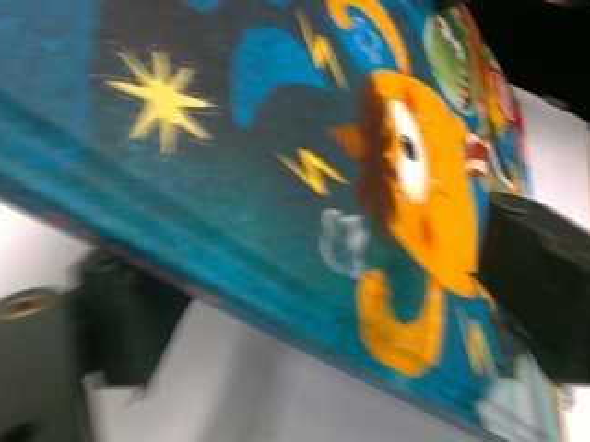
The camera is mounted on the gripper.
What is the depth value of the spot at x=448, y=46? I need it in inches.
~7.0in
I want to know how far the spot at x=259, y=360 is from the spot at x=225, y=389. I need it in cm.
~1.6cm
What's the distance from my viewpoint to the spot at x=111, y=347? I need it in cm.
~7.0cm
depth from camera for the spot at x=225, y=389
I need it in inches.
~5.9in
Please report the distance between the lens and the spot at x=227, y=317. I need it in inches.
~6.5in
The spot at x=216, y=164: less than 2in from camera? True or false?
false
